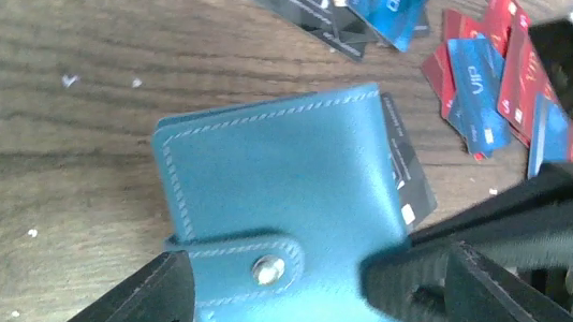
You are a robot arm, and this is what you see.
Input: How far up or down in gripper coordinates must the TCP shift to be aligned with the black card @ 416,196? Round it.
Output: down 9 cm
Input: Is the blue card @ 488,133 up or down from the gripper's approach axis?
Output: down
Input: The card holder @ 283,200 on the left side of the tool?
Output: yes
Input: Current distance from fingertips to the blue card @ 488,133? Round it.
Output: 26 cm
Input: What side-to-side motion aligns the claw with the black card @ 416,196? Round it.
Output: right 6 cm
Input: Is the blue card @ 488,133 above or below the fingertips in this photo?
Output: above
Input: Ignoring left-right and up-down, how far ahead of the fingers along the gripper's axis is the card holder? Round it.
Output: 4 cm
